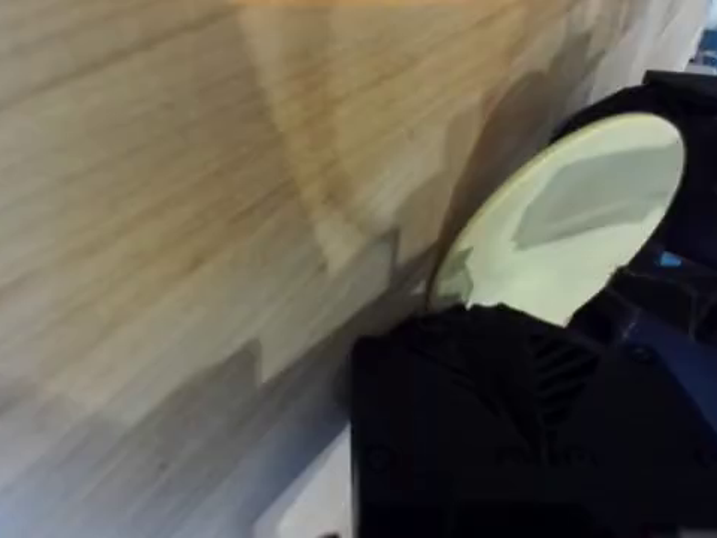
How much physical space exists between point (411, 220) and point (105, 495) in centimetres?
10.1

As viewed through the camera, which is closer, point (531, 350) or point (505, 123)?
point (531, 350)

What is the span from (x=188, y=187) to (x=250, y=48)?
22 millimetres

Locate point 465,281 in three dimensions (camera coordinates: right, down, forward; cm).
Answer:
(3.6, 0.4, 18.7)

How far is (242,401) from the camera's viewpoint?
115mm

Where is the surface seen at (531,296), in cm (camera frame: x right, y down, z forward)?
(6.6, 1.1, 21.2)

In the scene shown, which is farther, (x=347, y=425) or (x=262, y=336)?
(x=347, y=425)

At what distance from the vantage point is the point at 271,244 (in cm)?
10.3

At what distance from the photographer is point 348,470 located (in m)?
0.20

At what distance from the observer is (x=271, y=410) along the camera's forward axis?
127 millimetres

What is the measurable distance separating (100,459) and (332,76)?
0.08 meters

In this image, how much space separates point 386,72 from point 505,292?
0.11m

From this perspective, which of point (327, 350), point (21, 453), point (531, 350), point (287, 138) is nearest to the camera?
point (21, 453)

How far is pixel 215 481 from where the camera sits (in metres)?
0.12

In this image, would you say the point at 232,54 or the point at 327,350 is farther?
the point at 327,350

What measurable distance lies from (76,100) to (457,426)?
110 millimetres

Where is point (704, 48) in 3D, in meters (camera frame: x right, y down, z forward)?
(1.197, -0.764, 1.942)

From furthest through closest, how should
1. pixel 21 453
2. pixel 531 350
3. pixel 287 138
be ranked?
pixel 531 350, pixel 287 138, pixel 21 453

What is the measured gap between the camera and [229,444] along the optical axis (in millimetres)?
117

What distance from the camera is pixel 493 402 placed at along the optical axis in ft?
0.48

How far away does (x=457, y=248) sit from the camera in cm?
18.2

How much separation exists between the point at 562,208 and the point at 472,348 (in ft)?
0.20

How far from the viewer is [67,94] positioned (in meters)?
0.06
